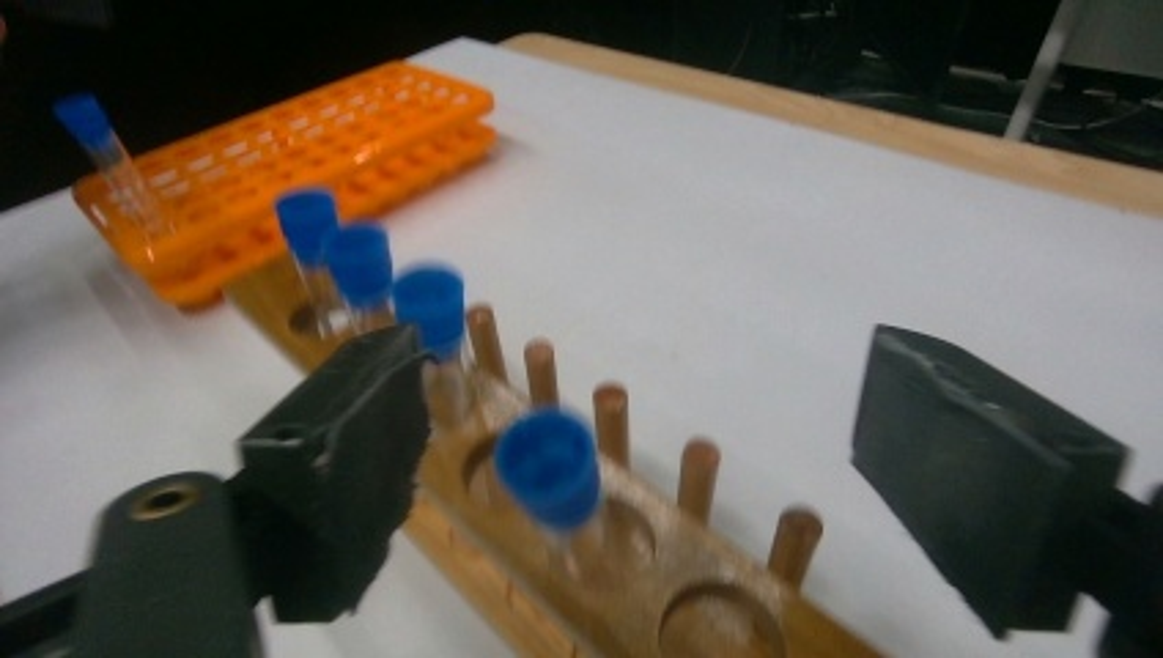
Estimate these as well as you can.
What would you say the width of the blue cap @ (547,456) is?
19 millimetres
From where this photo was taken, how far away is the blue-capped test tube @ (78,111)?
261 millimetres
